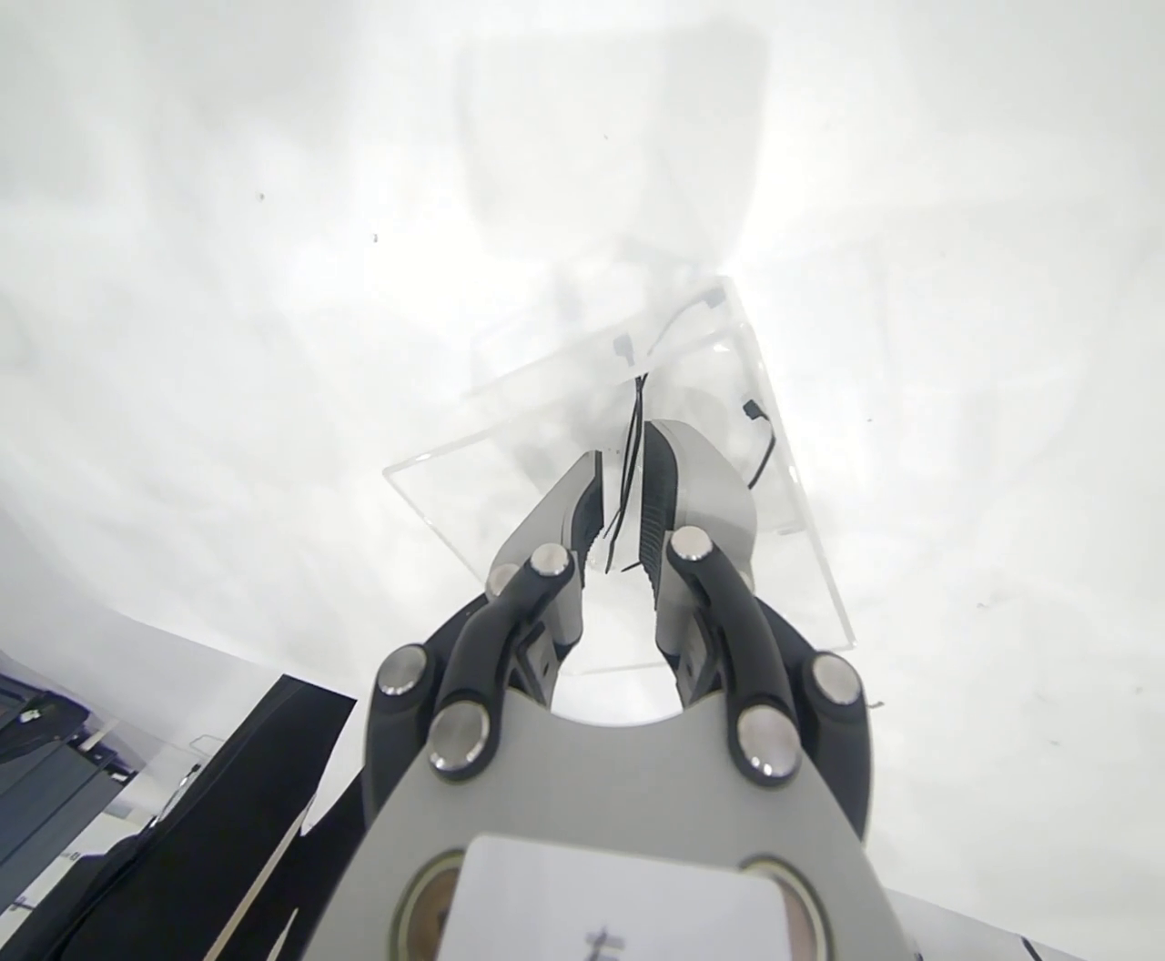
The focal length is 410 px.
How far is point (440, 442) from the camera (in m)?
0.149
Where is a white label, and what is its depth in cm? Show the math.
Position in the image: (618, 895)
Edge pixels: (453, 899), (785, 899)
Span in the image = 785 − 453 = 332 px
Real span ≈ 3.8 cm
Distance from the camera = focal length × real span ÷ span in the image = 410 × 3.8 ÷ 332 = 4.7 cm
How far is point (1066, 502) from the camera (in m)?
0.119
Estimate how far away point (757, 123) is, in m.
0.087
